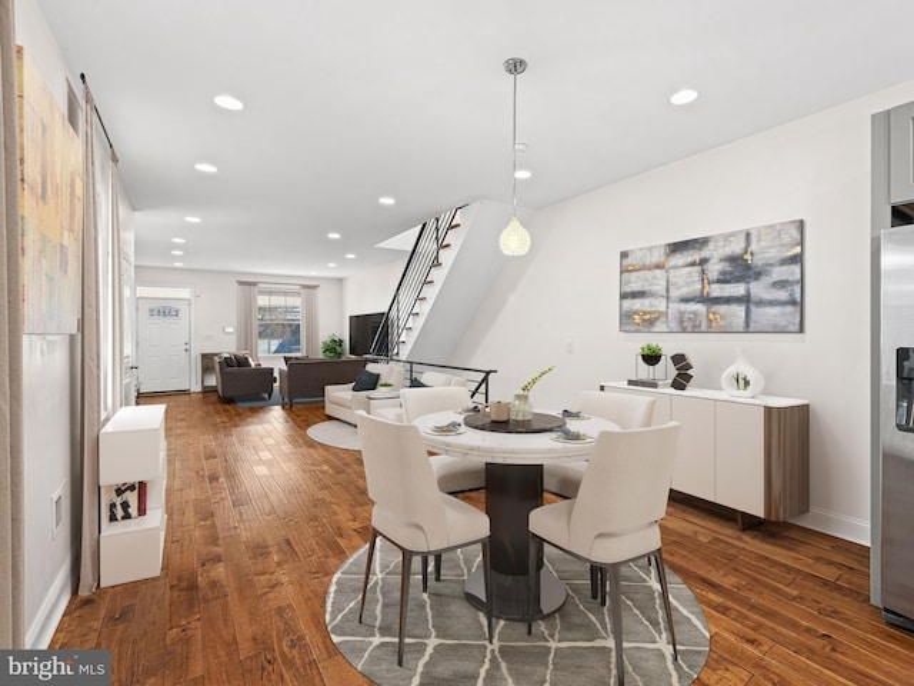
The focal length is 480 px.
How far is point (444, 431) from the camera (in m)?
2.139
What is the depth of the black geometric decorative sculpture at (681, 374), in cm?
363.1
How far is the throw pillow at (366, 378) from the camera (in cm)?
656.2
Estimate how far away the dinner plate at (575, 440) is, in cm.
201.3
